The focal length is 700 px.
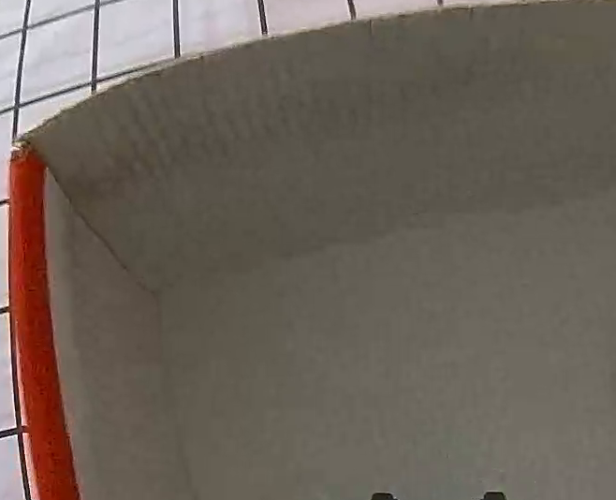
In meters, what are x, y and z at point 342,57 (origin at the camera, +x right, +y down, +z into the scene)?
(0.007, -0.045, 0.160)

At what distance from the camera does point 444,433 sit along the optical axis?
21.6 cm

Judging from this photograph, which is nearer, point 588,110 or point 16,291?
point 16,291

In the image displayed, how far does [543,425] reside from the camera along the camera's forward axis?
0.702 feet

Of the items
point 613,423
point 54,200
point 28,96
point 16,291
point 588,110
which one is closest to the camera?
point 16,291

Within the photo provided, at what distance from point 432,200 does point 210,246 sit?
0.071 metres

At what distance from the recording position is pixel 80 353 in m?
0.155

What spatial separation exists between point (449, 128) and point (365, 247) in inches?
2.37

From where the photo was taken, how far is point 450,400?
22.0 centimetres

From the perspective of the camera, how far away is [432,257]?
235 mm

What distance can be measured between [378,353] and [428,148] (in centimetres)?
7.1

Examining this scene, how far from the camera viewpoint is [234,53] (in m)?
0.152

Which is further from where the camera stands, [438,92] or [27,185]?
[438,92]

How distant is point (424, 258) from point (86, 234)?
4.42 inches

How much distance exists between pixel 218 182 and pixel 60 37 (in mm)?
168

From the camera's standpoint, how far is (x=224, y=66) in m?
0.154

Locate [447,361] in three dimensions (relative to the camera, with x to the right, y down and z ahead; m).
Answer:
(0.045, 0.036, 0.225)

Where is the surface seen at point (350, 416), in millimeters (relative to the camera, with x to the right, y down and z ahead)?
(13, 53, 221)

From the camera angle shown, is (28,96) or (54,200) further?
(28,96)

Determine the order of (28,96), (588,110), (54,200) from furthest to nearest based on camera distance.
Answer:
1. (28,96)
2. (588,110)
3. (54,200)

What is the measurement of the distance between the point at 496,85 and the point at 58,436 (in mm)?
134

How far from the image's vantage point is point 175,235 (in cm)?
20.6

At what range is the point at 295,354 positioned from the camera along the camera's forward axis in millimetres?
229
